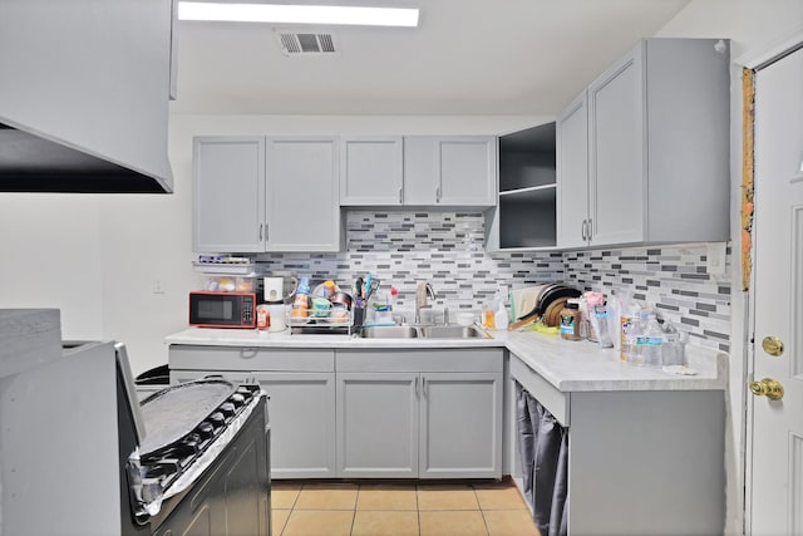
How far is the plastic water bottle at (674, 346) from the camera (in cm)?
191.8
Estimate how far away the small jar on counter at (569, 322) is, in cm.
257.0
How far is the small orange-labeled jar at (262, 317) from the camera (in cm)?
291.6
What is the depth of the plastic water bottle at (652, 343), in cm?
190.8
